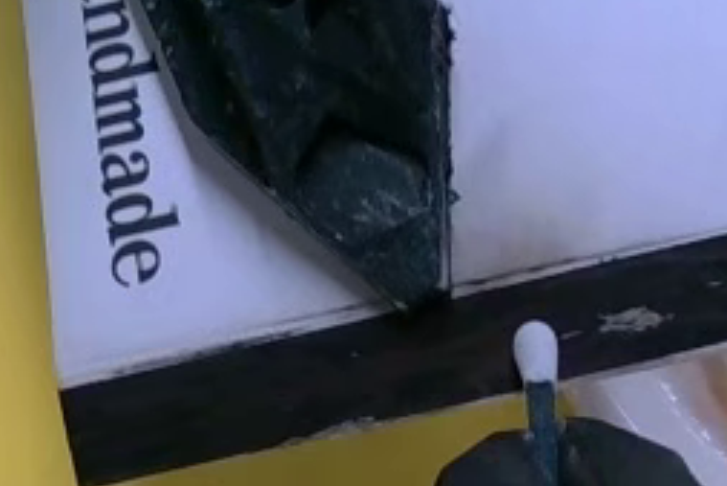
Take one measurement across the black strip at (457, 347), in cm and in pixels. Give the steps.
Physical span ~ 1.0 cm
Edges: (448, 303), (470, 401)
Span in pixels = sqrt((470 - 448)**2 + (401 - 303)**2) = 100 px
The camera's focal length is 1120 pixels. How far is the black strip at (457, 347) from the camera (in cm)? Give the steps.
Distance = focal length * physical span / span in pixels = 1120 * 1.0 / 100 = 11.2 cm
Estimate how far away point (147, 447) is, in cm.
11.5
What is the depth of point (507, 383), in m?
0.113
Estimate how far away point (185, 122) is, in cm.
12.1
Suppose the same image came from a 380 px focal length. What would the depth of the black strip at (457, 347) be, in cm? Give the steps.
Distance = focal length * physical span / span in pixels = 380 * 1.0 / 100 = 3.8 cm
